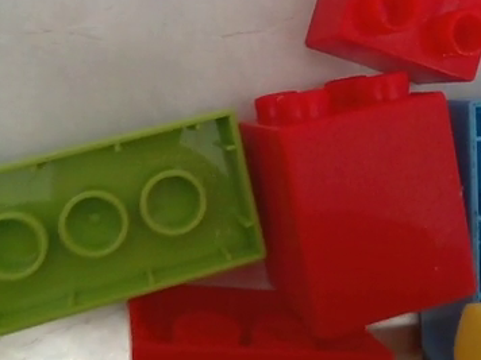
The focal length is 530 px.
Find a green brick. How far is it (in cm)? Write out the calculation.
Pixel: (41, 239)
Edges: (67, 150), (106, 304)
Size in pixels = √((106 - 67)² + (304 - 150)²) = 159 px
Physical size ≈ 3.1 cm
Depth = focal length · physical size / size in pixels = 530 · 3.1 / 159 = 10.3 cm
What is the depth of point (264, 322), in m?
0.10
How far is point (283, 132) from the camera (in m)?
0.09
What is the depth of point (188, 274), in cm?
10.4
